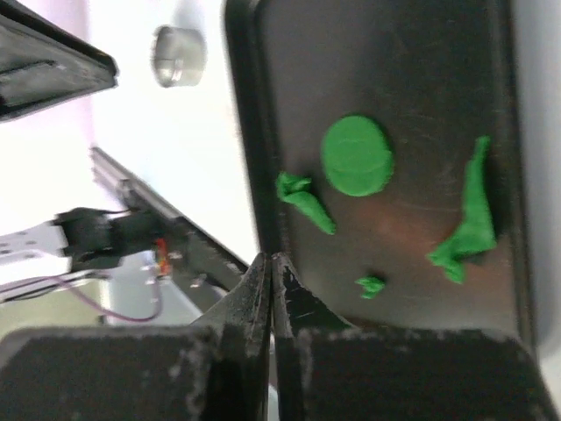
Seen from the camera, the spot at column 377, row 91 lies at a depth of 28.2 centimeters.
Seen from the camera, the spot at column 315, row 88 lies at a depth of 32.4 centimeters.
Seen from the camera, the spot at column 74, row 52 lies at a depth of 22.9 centimeters.
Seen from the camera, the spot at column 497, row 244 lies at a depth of 24.1 centimeters.
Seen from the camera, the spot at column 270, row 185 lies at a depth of 38.7 centimeters.
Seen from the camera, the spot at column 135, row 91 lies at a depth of 58.7 centimeters.
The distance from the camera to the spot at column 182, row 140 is 50.9 centimeters.
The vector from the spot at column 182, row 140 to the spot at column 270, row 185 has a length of 18.6 centimeters.
